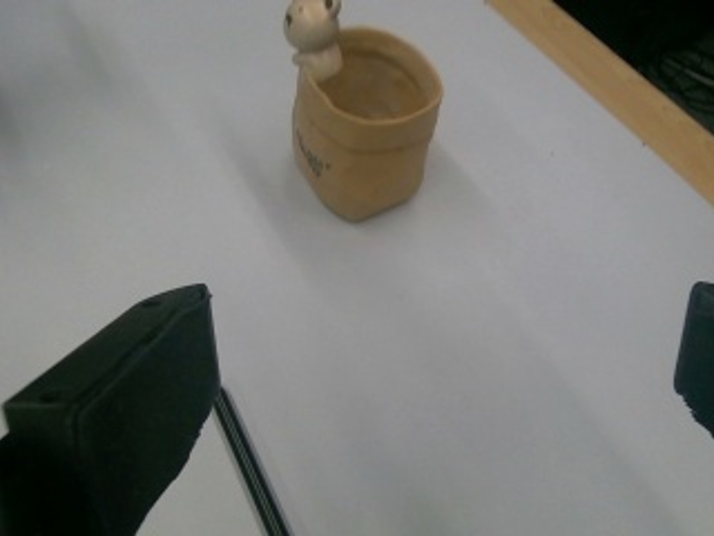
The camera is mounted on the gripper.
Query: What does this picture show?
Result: A tan, sack-shaped pot with a small pale animal figure on its rim stands on a white surface, with dark gripper fingers at the left and right edges.
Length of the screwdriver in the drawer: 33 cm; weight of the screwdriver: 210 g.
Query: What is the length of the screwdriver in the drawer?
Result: 33 cm
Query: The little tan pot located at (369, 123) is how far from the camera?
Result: 22.8 cm
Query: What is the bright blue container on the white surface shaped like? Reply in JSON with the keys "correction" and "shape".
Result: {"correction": "The container is tan, not bright blue.", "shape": "a small sack with a folded-over rim"}
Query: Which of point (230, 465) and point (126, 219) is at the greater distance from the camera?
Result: point (126, 219)
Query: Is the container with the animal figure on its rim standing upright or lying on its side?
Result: Standing upright
